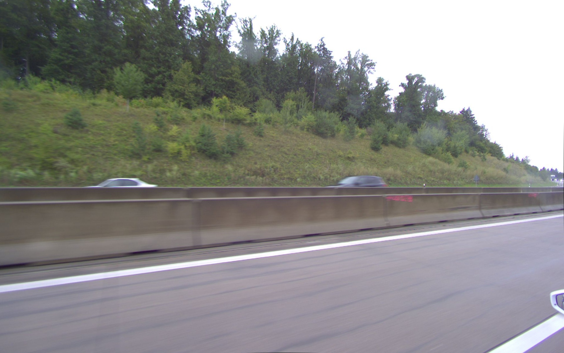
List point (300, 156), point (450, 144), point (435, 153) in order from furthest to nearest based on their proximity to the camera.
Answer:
point (450, 144), point (435, 153), point (300, 156)

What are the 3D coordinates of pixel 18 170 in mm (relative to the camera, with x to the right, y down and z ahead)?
(-20150, -596, 21977)

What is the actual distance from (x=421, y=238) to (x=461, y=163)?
2646 inches

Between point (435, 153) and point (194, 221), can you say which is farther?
point (435, 153)

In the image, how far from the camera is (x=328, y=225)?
26.4 ft

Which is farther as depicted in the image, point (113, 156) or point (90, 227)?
point (113, 156)

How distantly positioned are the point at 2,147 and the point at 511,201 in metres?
36.2

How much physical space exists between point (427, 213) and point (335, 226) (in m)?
4.41

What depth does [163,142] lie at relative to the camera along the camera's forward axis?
32.0 meters

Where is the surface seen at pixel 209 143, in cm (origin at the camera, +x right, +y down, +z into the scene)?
(-858, -390, 3329)

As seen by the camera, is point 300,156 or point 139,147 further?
point 300,156

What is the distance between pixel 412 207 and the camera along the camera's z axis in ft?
33.1

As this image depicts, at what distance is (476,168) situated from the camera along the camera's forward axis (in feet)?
216

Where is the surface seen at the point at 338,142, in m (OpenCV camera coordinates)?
(9.42, -6.04, 49.98)

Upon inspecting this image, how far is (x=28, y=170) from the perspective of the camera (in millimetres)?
22338

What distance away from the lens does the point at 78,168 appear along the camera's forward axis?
24.2 meters

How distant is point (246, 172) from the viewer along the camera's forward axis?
107ft

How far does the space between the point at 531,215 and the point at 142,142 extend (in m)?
29.9

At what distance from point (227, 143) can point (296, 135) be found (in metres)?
14.6

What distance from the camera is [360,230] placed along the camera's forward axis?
8.46 m

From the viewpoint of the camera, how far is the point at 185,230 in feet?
20.3

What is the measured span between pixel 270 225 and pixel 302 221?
957 millimetres

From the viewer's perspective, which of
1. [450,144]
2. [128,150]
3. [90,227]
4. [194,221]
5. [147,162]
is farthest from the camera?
[450,144]
